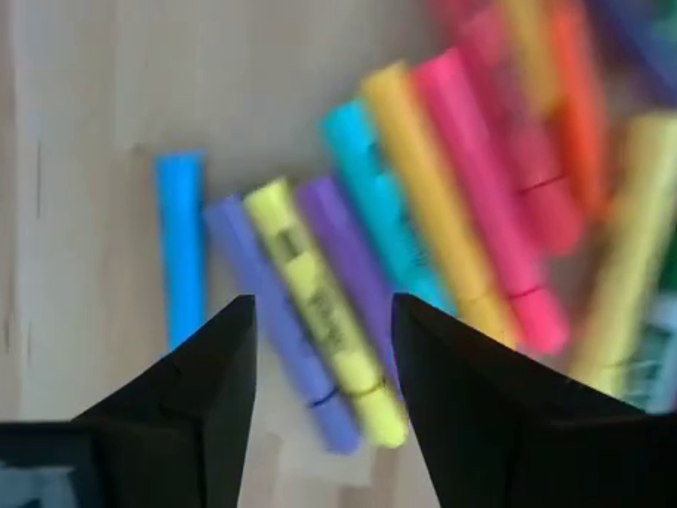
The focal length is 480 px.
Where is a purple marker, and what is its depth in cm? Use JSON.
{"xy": [225, 219], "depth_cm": 19.0}
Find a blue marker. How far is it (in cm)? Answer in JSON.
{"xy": [368, 179], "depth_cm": 17.6}
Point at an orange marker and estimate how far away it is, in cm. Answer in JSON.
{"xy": [581, 114], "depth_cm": 16.3}
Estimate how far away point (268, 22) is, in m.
0.19
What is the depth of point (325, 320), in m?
0.19
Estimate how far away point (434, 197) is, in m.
0.17
